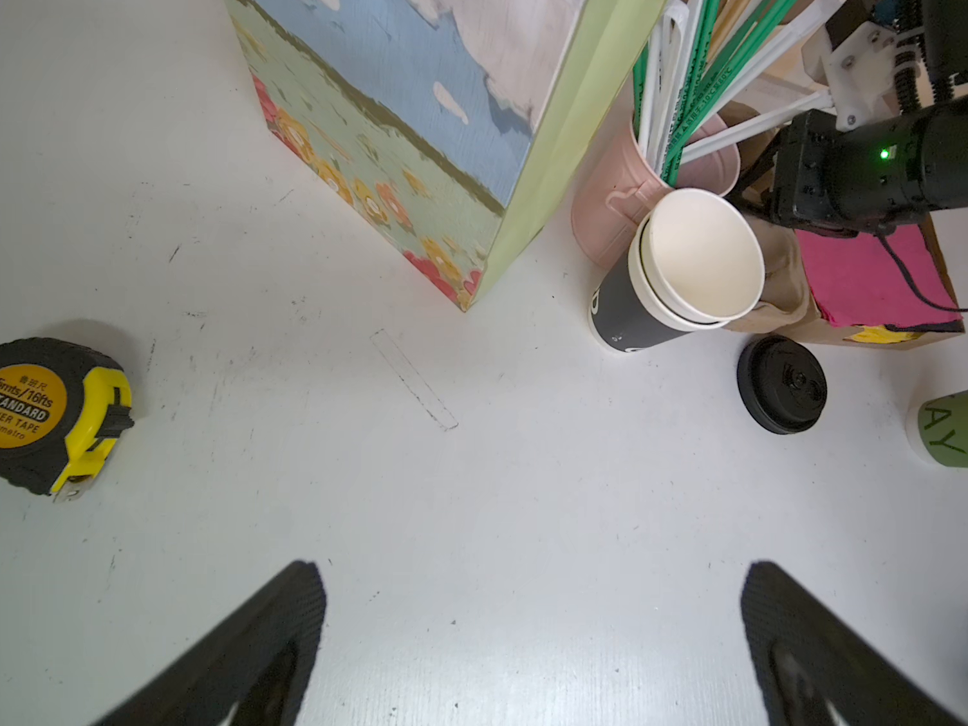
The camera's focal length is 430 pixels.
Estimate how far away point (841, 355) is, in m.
0.469
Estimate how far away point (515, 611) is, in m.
0.304
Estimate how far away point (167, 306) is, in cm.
29.1
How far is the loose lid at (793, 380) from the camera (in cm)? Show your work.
Physical size ≈ 8.7 cm
Opposite edges: (740, 394), (824, 373)
Size in the image = sqrt((824 - 740)^2 + (394 - 373)^2) = 87 px
Distance = focal length * physical size / size in the image = 430 * 8.7 / 87 = 43.0 cm
